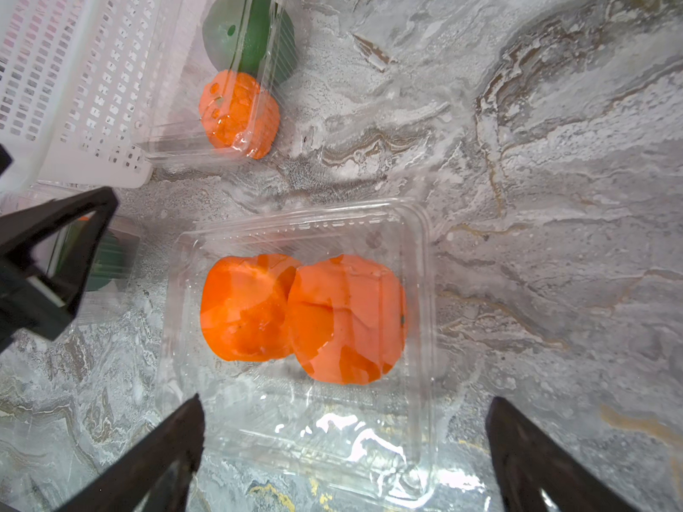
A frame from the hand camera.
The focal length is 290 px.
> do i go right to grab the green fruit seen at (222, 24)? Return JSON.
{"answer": false}
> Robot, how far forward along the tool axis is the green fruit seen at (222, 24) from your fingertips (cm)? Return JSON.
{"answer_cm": 22.6}
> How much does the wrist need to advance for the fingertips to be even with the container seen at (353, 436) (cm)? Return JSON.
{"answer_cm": 6.0}
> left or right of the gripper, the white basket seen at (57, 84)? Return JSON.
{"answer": "left"}
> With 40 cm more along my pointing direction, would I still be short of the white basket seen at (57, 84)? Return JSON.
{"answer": false}
